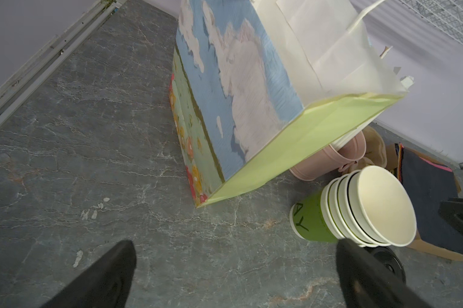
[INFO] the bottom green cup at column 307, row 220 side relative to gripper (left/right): Right
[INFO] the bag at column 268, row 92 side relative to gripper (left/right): Right
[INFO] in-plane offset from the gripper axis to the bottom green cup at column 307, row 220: Right: 4.9 in, then down: 6.7 in
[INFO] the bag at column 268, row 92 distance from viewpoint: 4.7 in
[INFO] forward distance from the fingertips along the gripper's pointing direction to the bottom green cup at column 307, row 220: 6.8 in
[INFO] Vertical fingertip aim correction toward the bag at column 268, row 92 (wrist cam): Up
